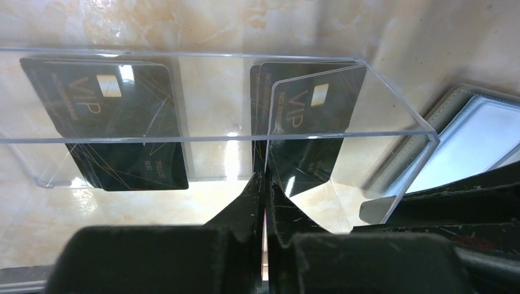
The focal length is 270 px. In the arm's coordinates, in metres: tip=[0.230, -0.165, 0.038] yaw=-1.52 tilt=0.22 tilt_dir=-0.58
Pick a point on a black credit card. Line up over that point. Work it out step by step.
Black credit card: pixel (107, 99)
Where the gripper would land: (261, 163)
Offset right in the picture: about -0.076 m
Offset up in the picture: about 0.045 m
Picture right, in the arm's axes = (cos(yaw), sin(yaw)) = (cos(-1.52), sin(-1.52)) = (0.051, -0.999)
Picture up, in the arm's axes = (-sin(yaw), cos(yaw)) = (0.999, 0.051)
Move = offset right * picture right + offset up * picture up = -0.076 * (0.051, -0.999) + 0.045 * (0.999, 0.051) = (0.041, 0.078) m
Goal = tip + move = (0.230, -0.165) + (0.041, 0.078) = (0.271, -0.087) m
Length of the move = sqrt(0.041^2 + 0.078^2) = 0.088 m
Lined up before the move (within 0.02 m)? 0.088 >= 0.02, so no
